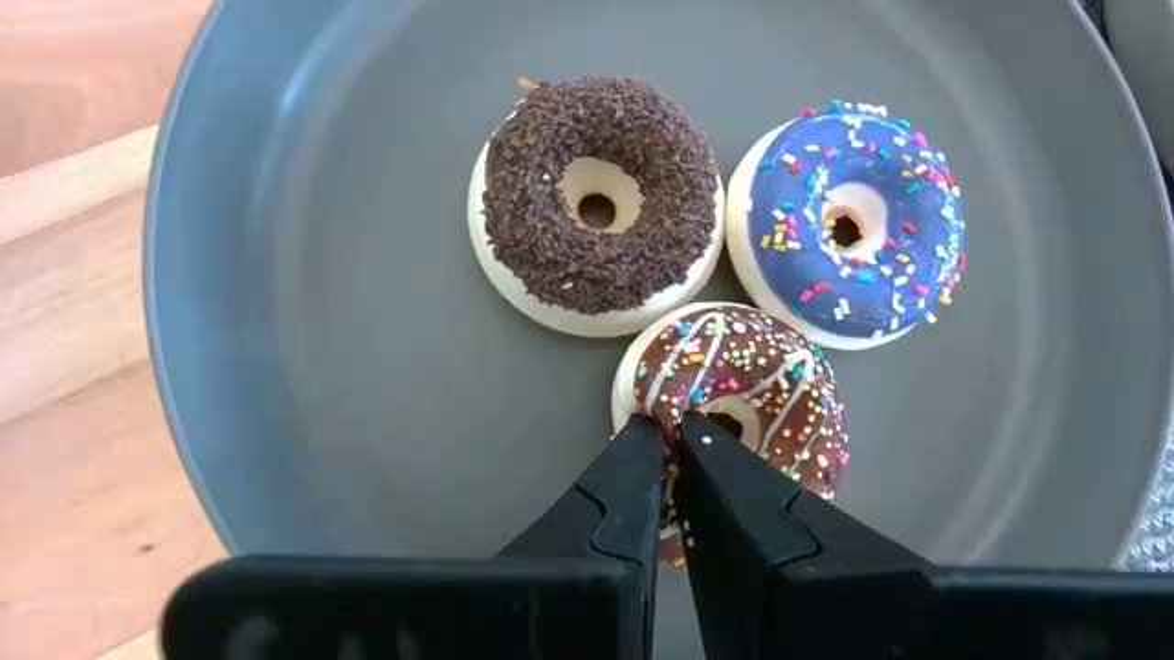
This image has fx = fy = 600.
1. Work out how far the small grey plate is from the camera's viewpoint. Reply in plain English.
Looking through the camera, the small grey plate is about 10.9 cm away.
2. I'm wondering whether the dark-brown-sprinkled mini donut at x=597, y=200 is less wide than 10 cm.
yes
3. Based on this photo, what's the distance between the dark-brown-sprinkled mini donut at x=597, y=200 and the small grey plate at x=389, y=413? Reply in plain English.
Taking depth into account, the dark-brown-sprinkled mini donut at x=597, y=200 and the small grey plate at x=389, y=413 are 5.7 cm apart.
